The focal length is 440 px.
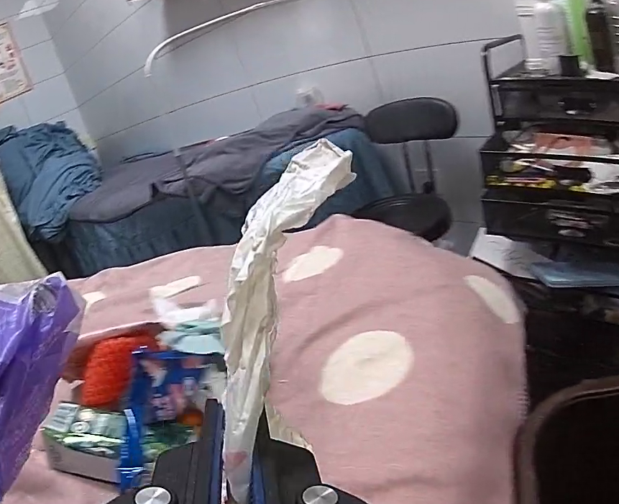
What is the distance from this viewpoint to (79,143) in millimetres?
2488

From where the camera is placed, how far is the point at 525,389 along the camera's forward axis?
35.3 centimetres

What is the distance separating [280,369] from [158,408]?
4.27 inches

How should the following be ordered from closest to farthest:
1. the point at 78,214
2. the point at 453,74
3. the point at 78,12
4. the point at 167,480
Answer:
the point at 167,480 → the point at 453,74 → the point at 78,214 → the point at 78,12

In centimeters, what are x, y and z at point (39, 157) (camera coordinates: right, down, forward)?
(-154.3, -60.3, 221.1)

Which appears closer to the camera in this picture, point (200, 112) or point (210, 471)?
point (210, 471)

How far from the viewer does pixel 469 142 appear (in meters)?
1.329

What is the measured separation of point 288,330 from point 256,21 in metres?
1.570

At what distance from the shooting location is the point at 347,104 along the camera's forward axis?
155.1 centimetres

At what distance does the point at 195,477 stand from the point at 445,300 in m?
0.326

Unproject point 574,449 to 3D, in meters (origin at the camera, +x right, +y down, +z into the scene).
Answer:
(0.247, 0.163, 0.316)

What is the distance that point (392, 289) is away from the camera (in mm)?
391

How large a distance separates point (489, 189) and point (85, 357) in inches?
25.89

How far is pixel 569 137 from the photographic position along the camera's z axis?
649mm

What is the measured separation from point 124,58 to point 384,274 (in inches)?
95.23

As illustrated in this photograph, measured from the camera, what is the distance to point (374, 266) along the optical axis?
0.431 m

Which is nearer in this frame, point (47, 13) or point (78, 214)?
point (78, 214)

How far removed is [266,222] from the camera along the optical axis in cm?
11.0

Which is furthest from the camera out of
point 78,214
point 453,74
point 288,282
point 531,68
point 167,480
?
point 78,214

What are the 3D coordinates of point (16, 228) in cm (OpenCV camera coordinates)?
(-116.5, -12.5, 150.1)

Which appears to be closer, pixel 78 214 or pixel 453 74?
pixel 453 74

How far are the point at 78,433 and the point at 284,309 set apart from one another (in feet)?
0.706

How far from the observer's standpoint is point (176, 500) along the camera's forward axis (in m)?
0.070
